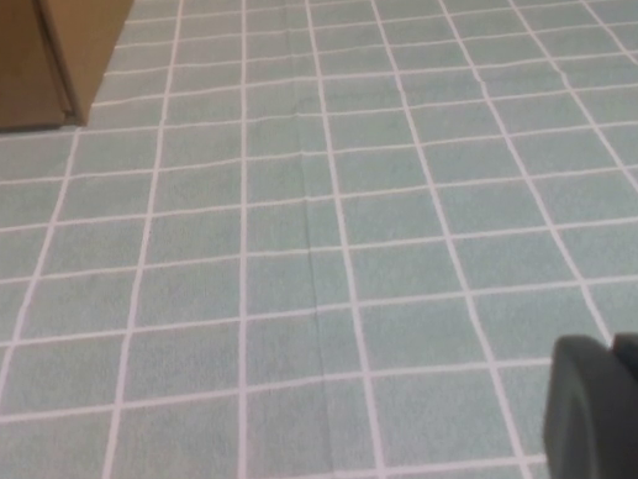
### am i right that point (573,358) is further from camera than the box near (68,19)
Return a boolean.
false

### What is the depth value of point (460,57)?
Its depth is about 47.7 centimeters.

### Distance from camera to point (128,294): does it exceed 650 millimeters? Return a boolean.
false

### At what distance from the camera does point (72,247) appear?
35.9 centimeters from the camera.

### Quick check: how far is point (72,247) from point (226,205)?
approx 7.6 centimeters

